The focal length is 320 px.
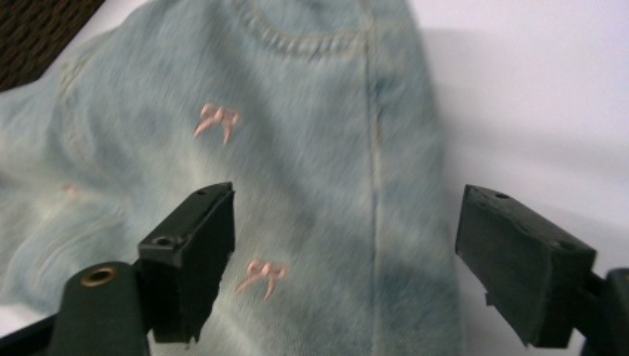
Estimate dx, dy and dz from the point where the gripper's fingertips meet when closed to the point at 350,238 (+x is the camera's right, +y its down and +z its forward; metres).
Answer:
(0.006, 0.018, 0.021)

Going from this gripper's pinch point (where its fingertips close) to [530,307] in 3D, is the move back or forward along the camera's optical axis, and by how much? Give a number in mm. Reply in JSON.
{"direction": "back", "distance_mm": 40}

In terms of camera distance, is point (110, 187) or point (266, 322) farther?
point (110, 187)

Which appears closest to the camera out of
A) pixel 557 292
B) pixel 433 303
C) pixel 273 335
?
pixel 557 292

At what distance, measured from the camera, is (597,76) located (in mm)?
152

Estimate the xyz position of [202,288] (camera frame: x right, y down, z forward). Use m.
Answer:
(-0.028, 0.027, 0.080)

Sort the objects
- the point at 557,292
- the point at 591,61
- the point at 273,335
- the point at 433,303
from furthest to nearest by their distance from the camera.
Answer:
the point at 591,61, the point at 273,335, the point at 433,303, the point at 557,292

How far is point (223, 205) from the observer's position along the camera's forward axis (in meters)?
0.09

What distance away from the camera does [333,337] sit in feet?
0.41

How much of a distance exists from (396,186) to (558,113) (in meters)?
0.09

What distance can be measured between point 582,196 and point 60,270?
0.28m

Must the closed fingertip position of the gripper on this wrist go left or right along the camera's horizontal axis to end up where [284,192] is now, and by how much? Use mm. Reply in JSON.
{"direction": "left", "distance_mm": 24}

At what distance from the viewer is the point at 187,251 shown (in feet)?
0.23

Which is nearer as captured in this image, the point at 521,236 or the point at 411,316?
the point at 521,236

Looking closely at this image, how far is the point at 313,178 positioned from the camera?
0.15 m

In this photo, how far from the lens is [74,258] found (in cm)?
19.8

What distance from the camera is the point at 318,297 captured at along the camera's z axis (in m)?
0.13

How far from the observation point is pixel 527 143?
0.15 meters

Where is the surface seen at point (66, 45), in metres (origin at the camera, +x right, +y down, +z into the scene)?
(-0.297, -0.159, 0.383)

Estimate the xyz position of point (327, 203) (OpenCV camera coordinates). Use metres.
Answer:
(0.006, 0.012, 0.145)

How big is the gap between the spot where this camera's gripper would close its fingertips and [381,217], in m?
0.03

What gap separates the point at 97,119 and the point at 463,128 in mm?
208

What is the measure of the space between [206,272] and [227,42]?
0.13 metres

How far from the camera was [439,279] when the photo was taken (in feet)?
0.38

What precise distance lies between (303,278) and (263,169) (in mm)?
57

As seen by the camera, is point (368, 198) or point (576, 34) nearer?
point (368, 198)

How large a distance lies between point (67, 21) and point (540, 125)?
0.48 meters
